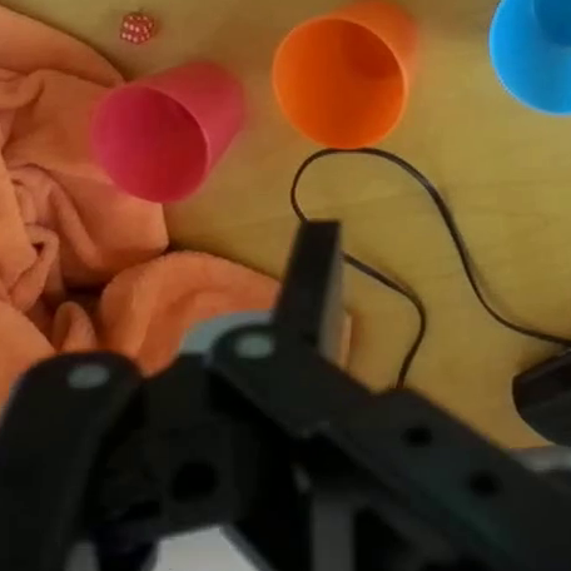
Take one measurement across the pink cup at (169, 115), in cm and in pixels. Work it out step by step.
Actual size ≈ 9.6 cm
Endpoints: (119, 187), (207, 62)
Size in the image = √((207 - 119)² + (187 - 62)²) = 153 px
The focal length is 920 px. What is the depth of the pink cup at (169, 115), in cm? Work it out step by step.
Distance from the camera = focal length × actual size / size in the image = 920 × 9.6 / 153 = 57.7 cm
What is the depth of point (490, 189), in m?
0.60
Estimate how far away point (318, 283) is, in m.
0.13
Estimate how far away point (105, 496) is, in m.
0.10
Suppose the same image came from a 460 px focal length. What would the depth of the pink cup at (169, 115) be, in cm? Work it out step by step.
Distance from the camera = focal length × actual size / size in the image = 460 × 9.6 / 153 = 28.9 cm
